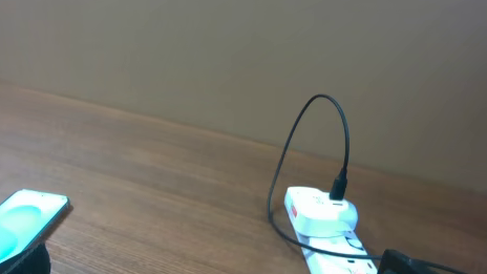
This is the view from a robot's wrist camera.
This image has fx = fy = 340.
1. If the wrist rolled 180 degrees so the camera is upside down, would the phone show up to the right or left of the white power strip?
right
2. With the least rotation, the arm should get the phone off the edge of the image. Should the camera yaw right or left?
right
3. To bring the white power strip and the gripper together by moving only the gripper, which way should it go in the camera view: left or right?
right
